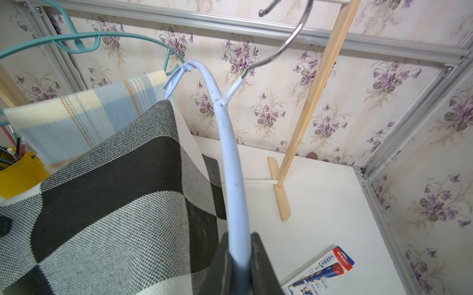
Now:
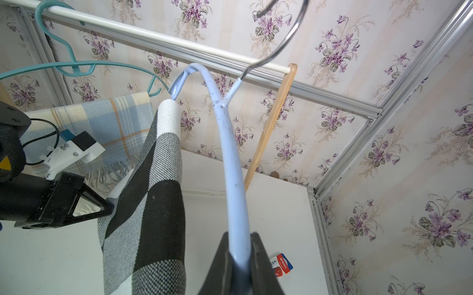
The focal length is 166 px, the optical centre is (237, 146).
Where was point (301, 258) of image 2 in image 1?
[364, 251]
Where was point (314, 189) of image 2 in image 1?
[361, 168]
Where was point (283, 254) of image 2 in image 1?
[339, 247]
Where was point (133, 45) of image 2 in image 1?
[142, 25]
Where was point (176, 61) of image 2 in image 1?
[190, 35]
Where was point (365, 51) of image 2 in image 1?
out of view
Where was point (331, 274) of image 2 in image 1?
[402, 269]
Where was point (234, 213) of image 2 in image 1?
moved
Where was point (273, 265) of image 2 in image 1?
[331, 261]
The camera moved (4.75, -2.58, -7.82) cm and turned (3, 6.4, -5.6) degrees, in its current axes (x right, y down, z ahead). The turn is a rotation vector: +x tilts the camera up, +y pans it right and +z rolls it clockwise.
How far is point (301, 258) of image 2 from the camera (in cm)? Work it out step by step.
Same point in image 1: (364, 251)
Lens distortion: small, but non-square pixels can throw off triangulation
Estimated depth ≈ 52.9 cm
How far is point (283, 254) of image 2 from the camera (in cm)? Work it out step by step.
Same point in image 1: (339, 247)
Lens distortion: small, but non-square pixels can throw off triangulation
Estimated depth ≈ 51.5 cm
